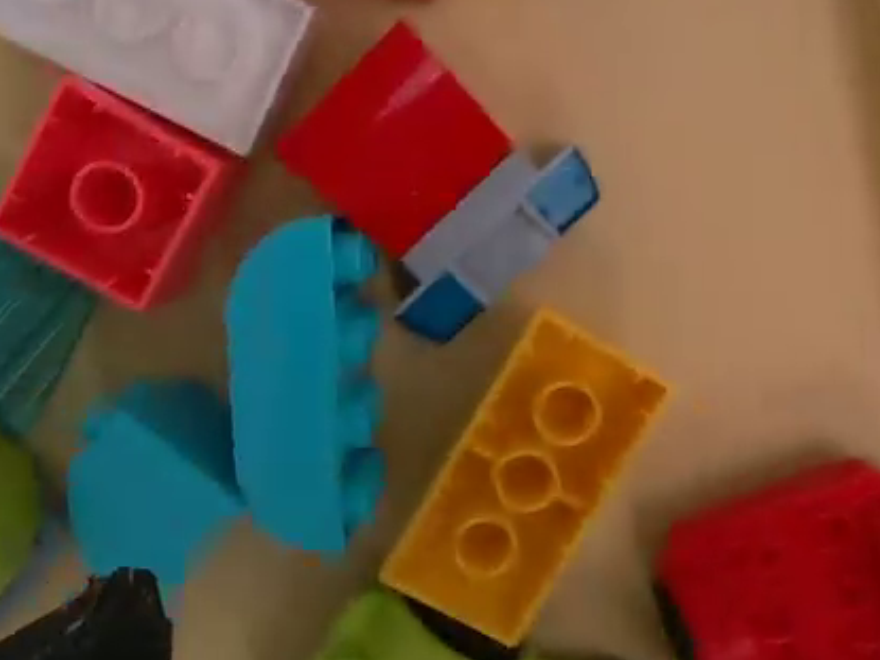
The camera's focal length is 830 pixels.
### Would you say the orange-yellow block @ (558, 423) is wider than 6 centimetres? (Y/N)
N

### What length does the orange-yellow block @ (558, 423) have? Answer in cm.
6.3 centimetres

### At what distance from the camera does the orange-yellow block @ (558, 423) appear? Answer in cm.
16.5 centimetres

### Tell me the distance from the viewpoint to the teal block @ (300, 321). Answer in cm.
14.8 centimetres

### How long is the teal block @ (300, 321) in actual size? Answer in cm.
6.2 centimetres

